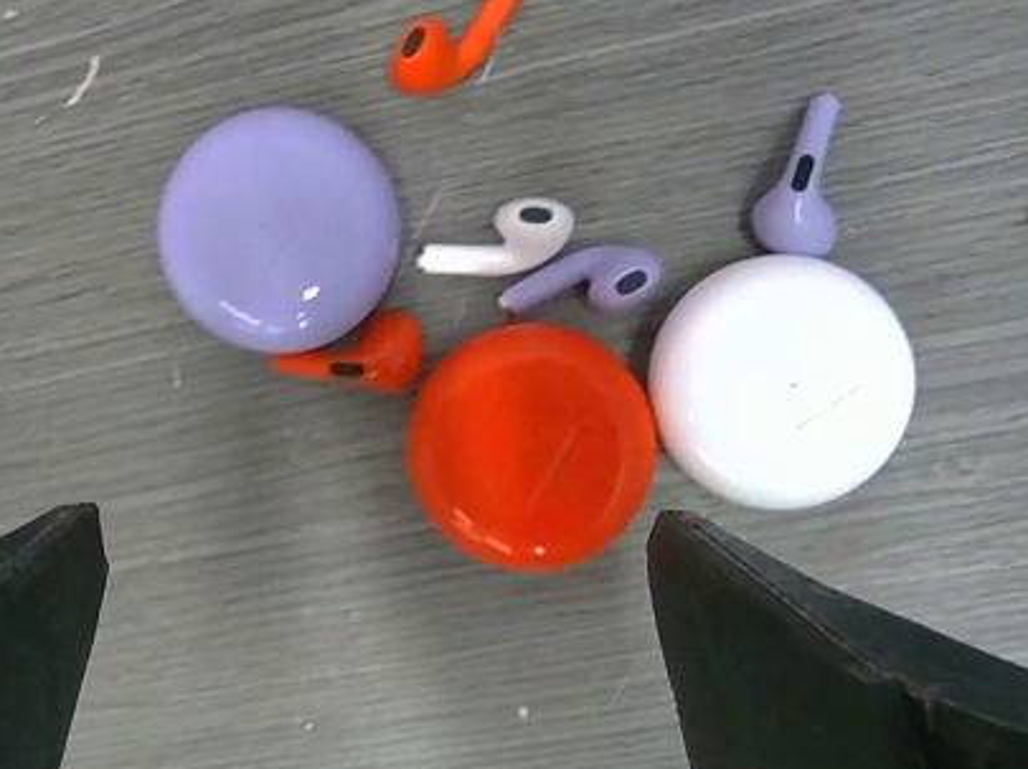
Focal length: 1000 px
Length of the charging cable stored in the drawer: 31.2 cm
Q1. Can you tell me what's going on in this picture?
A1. Three round cases in lavender, red-orange and white lie on a gray wood-grain surface with matching-colored earbuds scattered around them, and dark gripper fingers show at the bottom corners.

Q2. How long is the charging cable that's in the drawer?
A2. 31.2 cm

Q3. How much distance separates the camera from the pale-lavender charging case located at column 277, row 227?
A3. roughly 7.7 inches

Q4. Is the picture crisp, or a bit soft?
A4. A bit soft and blurry

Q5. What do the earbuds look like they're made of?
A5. Smooth, glossy plastic

